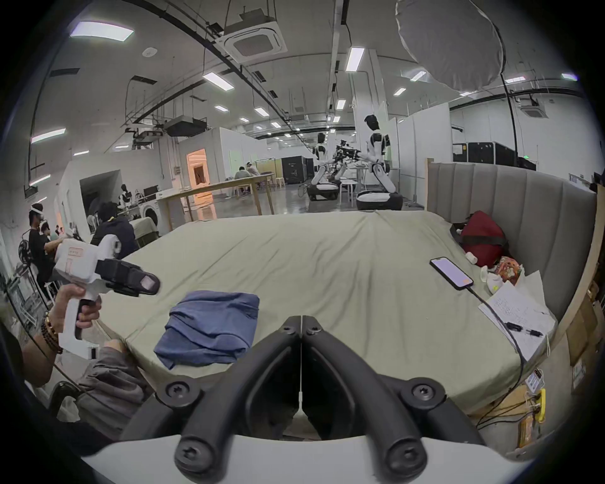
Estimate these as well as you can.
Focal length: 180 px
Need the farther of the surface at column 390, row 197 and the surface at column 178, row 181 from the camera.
The surface at column 178, row 181
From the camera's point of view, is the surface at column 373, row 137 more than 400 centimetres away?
No
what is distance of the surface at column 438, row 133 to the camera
184 centimetres
